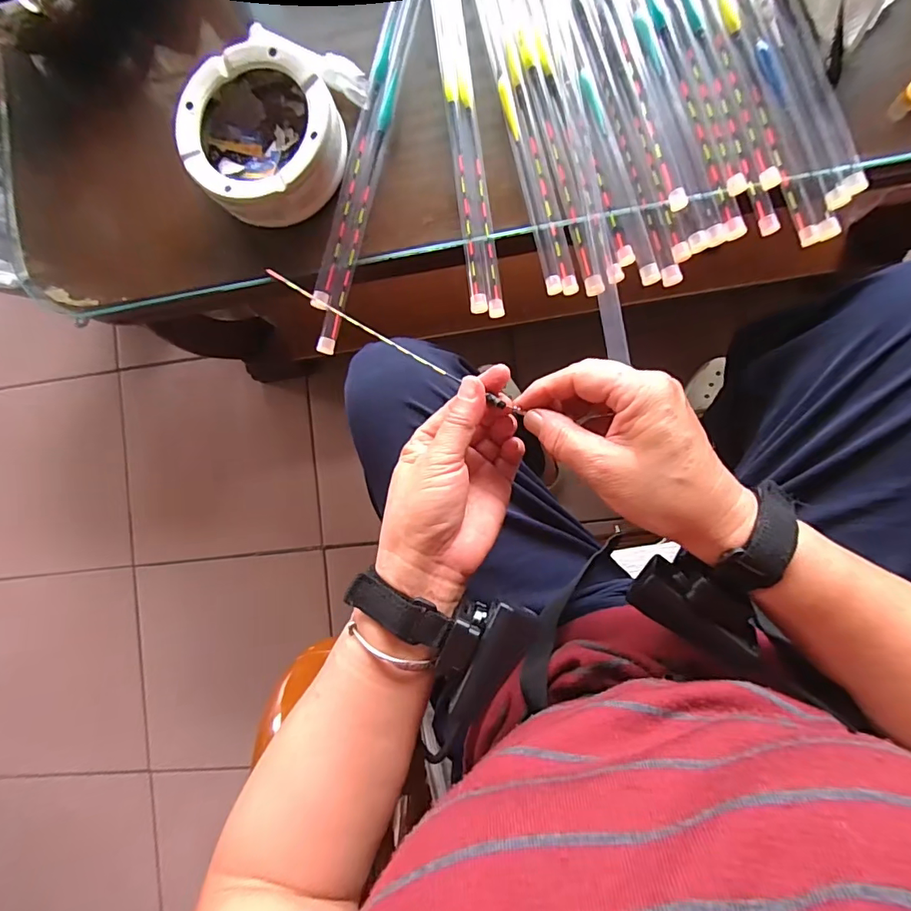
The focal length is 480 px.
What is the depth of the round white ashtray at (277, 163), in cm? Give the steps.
Opposite edges: (295, 43), (233, 217)
Physical span ≈ 16.9 cm
Span in the image = √((295 − 233)² + (217 − 43)²) = 185 px
Depth = focal length × physical span / span in the image = 480 × 16.9 / 185 = 43.8 cm
